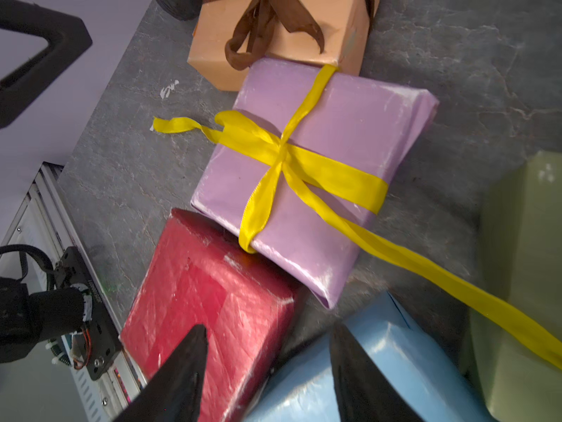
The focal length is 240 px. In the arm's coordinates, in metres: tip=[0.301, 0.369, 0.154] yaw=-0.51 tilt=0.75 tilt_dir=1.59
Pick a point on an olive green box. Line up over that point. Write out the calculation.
Olive green box: at (540, 256)
Going straight down, the gripper lands at: (331, 288)
Offset right in the image ≈ 0.118 m
Offset up in the image ≈ 0.031 m
Image right, in the arm's axes = (cos(yaw), sin(yaw)) = (cos(-0.51), sin(-0.51)) = (0.873, -0.488)
Image up, in the arm's axes = (-sin(yaw), cos(yaw)) = (0.488, 0.873)
Move = offset right × image right + offset up × image up = 0.118 × (0.873, -0.488) + 0.031 × (0.488, 0.873) = (0.118, -0.031) m
Target = tip + move = (0.301, 0.369) + (0.118, -0.031) = (0.419, 0.338) m
Length of the move = √(0.118² + (-0.031)²) = 0.122 m
Lined up to begin with (within 0.02 m)? 0.122 ≥ 0.02, so no
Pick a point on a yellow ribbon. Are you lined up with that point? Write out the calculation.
Yellow ribbon: at (282, 149)
Going straight down, the gripper lands at: (331, 288)
Offset right in the image ≈ -0.015 m
Offset up in the image ≈ 0.097 m
Image right, in the arm's axes = (cos(yaw), sin(yaw)) = (cos(-0.51), sin(-0.51)) = (0.873, -0.488)
Image up, in the arm's axes = (-sin(yaw), cos(yaw)) = (0.488, 0.873)
Move = offset right × image right + offset up × image up = -0.015 × (0.873, -0.488) + 0.097 × (0.488, 0.873) = (0.034, 0.092) m
Target = tip + move = (0.301, 0.369) + (0.034, 0.092) = (0.335, 0.461) m
Length of the move = √(0.034² + 0.092²) = 0.098 m
Lined up (within 0.02 m)? 0.098 ≥ 0.02, so no
